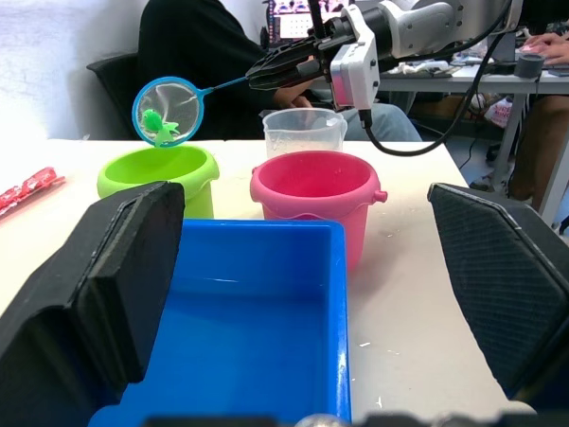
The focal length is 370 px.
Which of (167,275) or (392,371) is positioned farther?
(392,371)

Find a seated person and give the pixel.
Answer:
(203, 54)

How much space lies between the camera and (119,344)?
0.064 m

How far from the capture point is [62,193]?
542mm

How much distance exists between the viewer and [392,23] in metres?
0.315

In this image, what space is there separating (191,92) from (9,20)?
626 millimetres

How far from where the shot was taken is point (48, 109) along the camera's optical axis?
814 millimetres

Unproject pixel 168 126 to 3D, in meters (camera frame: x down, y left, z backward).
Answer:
(-0.088, 0.117, -0.376)

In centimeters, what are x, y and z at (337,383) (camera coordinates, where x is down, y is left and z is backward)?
(7.5, -2.3, -16.2)

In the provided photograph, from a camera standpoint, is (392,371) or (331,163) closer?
(392,371)

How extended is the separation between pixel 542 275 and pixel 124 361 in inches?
2.88

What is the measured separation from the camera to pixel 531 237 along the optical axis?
65mm

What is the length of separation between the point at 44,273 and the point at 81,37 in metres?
1.049

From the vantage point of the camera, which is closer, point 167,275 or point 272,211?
point 167,275

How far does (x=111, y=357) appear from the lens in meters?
0.064

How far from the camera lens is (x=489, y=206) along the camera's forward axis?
0.074 m

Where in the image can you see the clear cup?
(304, 133)

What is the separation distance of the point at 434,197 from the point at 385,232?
31.1 cm

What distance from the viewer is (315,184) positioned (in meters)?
0.365
